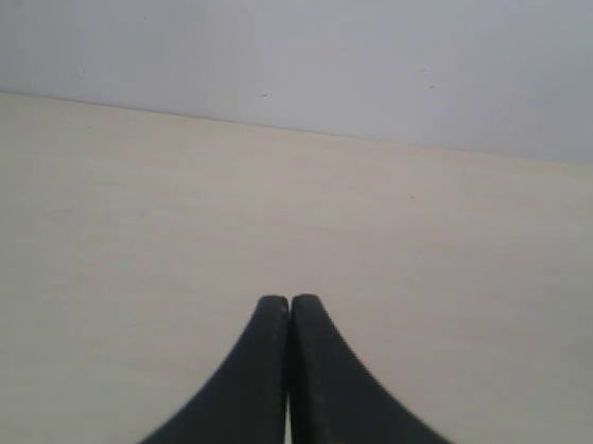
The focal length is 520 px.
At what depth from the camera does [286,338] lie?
0.321 feet

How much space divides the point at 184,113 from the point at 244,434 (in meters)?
0.657

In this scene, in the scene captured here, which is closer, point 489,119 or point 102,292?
point 102,292

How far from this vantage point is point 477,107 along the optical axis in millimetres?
641

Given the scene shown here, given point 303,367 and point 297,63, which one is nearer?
point 303,367

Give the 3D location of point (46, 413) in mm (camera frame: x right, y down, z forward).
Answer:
(-147, 112, 315)

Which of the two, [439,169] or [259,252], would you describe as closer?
[259,252]

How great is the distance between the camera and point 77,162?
1.833 ft

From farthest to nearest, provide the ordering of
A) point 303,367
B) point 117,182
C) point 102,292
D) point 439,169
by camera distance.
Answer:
point 439,169 → point 117,182 → point 102,292 → point 303,367

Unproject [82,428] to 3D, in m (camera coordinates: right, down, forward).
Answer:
(-0.123, 0.118, 0.309)

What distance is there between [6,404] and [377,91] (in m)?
0.501

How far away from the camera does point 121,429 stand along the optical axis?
31.1cm

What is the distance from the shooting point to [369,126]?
0.671 meters

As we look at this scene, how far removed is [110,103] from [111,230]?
0.291 meters

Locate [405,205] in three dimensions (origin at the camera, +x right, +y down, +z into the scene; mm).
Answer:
(114, -18, 548)

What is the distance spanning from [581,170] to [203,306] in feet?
1.690

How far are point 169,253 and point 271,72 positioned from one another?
298mm

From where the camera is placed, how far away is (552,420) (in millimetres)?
346

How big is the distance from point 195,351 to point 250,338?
281 mm

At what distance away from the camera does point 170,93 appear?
0.672 meters

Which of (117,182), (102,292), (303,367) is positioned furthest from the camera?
(117,182)

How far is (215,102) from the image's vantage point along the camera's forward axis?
0.673 metres

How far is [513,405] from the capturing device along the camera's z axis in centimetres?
35.3
